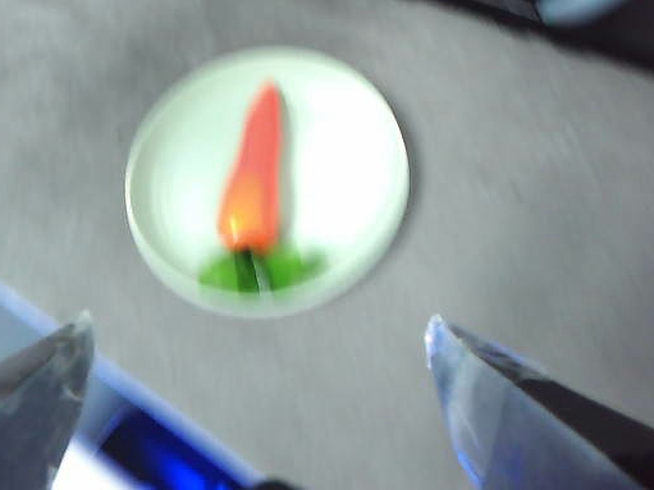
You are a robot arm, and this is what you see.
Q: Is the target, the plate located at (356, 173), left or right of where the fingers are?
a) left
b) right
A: b
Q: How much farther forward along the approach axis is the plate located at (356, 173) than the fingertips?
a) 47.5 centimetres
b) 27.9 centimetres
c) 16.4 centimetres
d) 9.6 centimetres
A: b
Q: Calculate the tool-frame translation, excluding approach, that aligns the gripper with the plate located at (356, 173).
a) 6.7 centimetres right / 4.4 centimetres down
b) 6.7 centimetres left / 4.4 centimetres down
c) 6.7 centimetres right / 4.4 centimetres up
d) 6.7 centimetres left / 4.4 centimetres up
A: a
